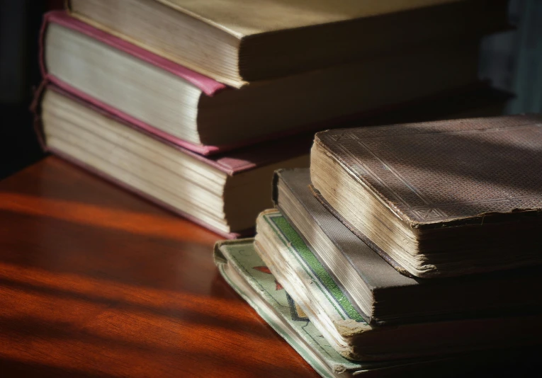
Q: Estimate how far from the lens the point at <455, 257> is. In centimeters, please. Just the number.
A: 48.4
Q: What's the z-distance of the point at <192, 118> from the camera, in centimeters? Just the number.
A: 59.3
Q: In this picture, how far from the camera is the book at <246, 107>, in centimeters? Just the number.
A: 61.0
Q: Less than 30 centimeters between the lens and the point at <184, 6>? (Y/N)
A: N
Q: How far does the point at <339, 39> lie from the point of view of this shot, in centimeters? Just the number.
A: 61.9
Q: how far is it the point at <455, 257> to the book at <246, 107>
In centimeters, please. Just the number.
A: 17.2
